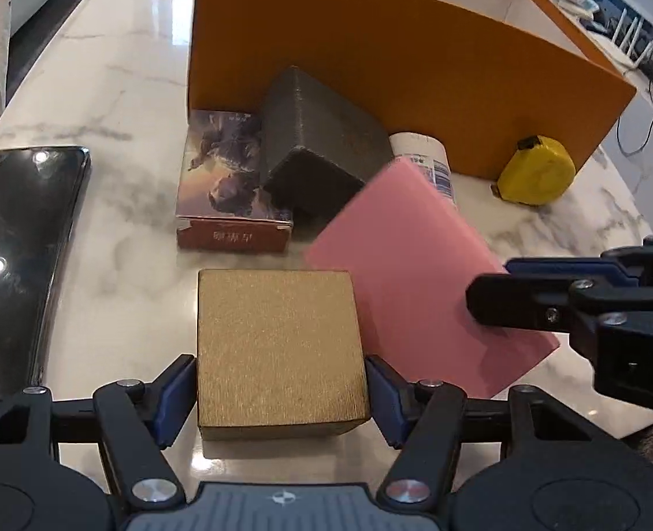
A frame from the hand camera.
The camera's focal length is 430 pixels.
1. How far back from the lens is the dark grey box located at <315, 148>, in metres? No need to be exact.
0.19 m or so.
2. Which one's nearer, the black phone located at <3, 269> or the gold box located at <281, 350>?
The gold box is in front.
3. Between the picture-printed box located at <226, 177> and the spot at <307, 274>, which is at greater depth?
The picture-printed box located at <226, 177>, it's more distant.
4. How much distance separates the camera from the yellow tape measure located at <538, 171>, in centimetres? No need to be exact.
It's 27 cm away.
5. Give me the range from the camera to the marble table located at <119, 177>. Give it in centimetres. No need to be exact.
The marble table located at <119, 177> sits about 23 cm away.
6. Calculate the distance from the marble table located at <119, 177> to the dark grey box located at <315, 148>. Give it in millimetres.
It comes to 123 mm.
